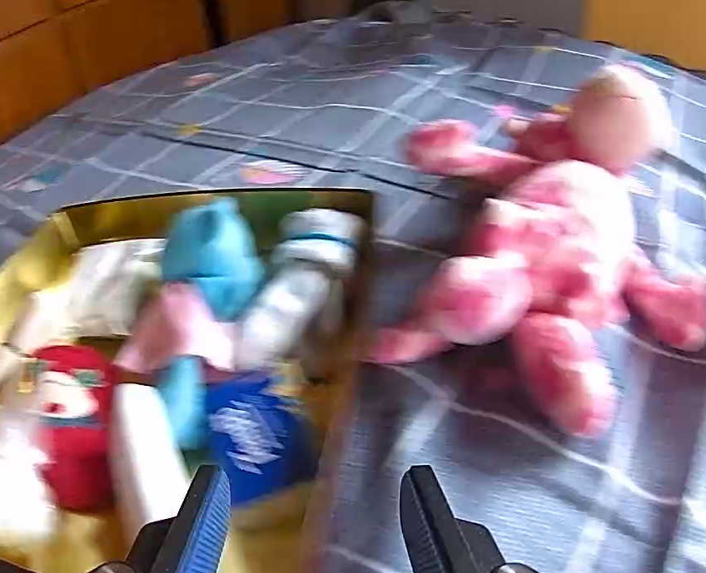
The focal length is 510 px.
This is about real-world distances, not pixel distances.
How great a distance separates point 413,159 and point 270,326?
13.7 cm

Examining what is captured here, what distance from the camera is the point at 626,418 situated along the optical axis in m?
0.249

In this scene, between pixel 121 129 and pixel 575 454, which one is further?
pixel 121 129

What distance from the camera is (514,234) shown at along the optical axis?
25.0 centimetres

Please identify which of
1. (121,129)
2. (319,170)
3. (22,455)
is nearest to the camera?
(22,455)

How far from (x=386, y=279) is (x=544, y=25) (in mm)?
770

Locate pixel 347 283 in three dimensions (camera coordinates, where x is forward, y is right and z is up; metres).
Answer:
(0.298, -0.003, 0.002)

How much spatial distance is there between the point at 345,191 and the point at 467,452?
18.5cm

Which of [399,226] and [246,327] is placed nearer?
[246,327]

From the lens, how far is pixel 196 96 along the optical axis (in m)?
0.675

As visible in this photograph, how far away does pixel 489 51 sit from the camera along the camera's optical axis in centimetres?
70.3

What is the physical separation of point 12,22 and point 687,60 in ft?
3.989

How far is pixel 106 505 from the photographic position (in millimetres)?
225

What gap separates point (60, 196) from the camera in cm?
49.9

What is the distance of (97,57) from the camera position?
0.917 m

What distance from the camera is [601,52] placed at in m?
0.640

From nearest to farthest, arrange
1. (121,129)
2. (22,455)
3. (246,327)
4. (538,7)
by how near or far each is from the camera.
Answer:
1. (22,455)
2. (246,327)
3. (121,129)
4. (538,7)

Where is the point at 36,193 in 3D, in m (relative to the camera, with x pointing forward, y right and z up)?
(0.519, -0.372, 0.121)

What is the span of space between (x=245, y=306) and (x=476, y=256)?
0.129m

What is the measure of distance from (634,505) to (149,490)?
228mm

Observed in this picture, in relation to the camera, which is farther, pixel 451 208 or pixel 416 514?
pixel 451 208

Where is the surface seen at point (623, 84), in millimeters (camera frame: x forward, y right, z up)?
(292, 184, 140)

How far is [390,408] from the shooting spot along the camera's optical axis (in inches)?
10.30
